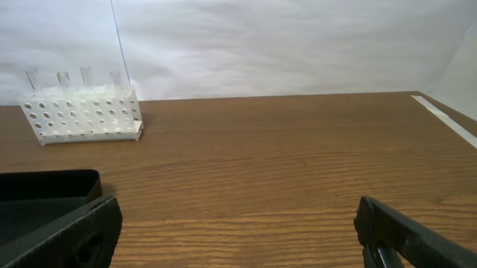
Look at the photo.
(1) Should the hand be moved left or right to match up with the white perforated plastic rack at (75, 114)? Reply in plain English.
Solution: Left.
(2) How much does the wrist need to advance for the fingertips to be even with the white perforated plastic rack? Reply in plain English.
Solution: That'd be 28.3 centimeters.
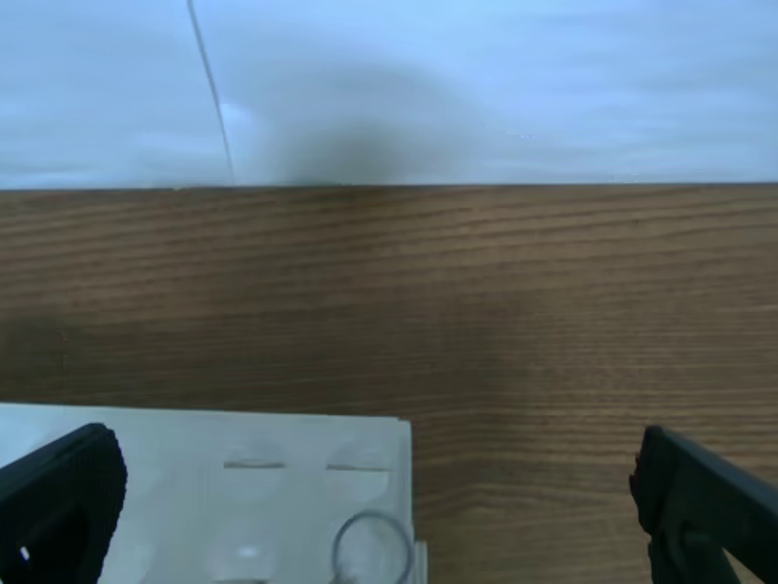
(3) Should the hand be moved left or right to match up with the white perforated plastic rack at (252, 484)? Reply in plain English.
Solution: Left.
(4) How much does the wrist need to advance for the fingertips to be even with the white perforated plastic rack? Reply in plain English.
Solution: That'd be 2.5 centimeters.
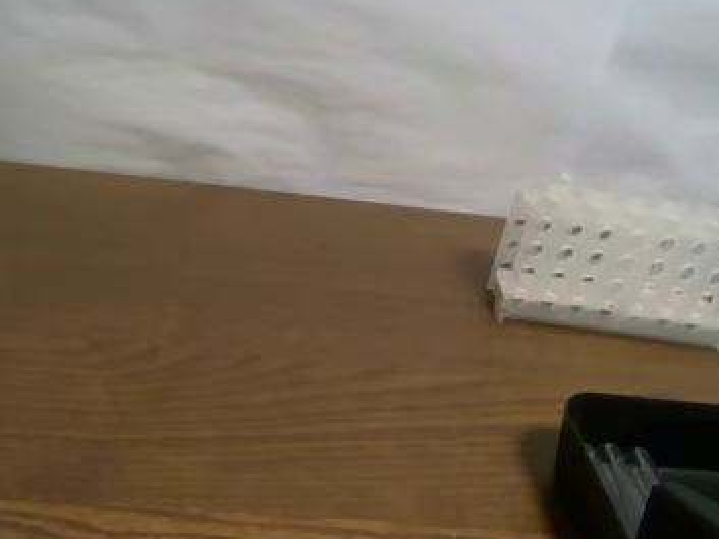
(5) Should the hand be moved left or right to match up with the white perforated plastic rack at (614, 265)? Reply in plain English.
Solution: Right.
(6) How much does the wrist need to advance for the fingertips to be even with the white perforated plastic rack? Reply in plain English.
Solution: That'd be 35.7 centimeters.
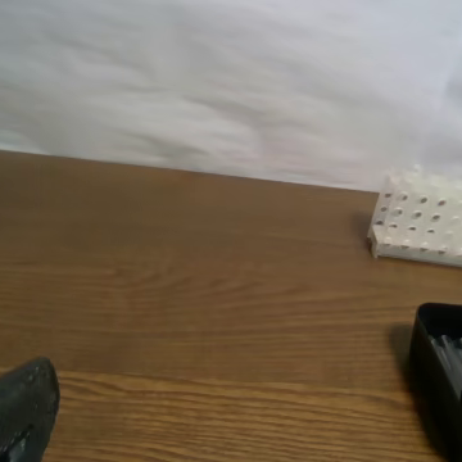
(7) Should the hand be moved left or right to match up with the white perforated plastic rack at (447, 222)? Reply in plain English.
Solution: Right.
(8) How much does the wrist need to advance for the fingertips to be even with the white perforated plastic rack? Reply in plain English.
Solution: That'd be 35.7 centimeters.
